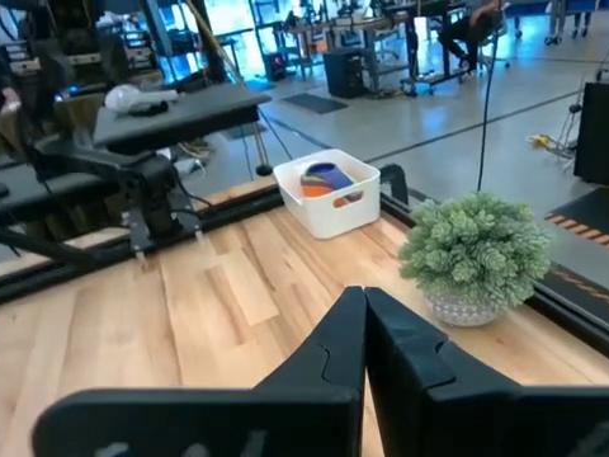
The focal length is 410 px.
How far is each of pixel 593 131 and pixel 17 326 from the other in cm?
267.7

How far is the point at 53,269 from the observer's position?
29.42 inches

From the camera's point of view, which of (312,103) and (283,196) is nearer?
(283,196)

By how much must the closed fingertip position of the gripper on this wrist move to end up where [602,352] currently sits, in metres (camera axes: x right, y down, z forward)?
(0.280, 0.104, 0.279)

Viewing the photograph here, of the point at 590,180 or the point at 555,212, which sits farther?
the point at 590,180

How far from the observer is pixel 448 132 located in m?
3.577

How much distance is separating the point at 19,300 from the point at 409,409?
820 mm

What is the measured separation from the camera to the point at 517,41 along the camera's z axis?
17.714ft

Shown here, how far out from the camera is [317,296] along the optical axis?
0.560 meters

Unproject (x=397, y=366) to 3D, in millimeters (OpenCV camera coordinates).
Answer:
(16, 24, 71)

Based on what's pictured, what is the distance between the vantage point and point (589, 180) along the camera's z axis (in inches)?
92.29

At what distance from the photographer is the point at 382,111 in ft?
15.081

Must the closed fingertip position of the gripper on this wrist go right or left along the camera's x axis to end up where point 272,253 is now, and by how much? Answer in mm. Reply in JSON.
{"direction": "left", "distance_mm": 69}

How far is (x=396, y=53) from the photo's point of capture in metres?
5.138

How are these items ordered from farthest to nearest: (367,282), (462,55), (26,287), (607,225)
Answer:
(462,55) → (607,225) → (26,287) → (367,282)

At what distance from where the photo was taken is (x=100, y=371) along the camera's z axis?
0.517m

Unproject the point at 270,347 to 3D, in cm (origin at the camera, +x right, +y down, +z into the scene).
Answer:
(-3.9, 14.2, 49.3)

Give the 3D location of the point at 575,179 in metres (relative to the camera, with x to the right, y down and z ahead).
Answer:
(1.695, -0.306, 2.456)

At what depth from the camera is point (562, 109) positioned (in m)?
3.559

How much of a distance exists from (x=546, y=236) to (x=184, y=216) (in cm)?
63.0

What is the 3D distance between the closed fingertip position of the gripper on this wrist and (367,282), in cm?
46.7

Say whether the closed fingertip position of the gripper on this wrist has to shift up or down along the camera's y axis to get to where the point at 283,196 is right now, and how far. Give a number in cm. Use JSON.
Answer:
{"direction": "up", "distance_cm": 8.1}

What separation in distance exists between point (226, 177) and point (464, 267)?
10.344 ft

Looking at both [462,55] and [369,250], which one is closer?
[369,250]

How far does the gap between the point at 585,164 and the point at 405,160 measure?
49.64 inches

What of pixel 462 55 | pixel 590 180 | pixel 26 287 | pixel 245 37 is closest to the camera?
pixel 26 287

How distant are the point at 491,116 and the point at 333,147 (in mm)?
1545
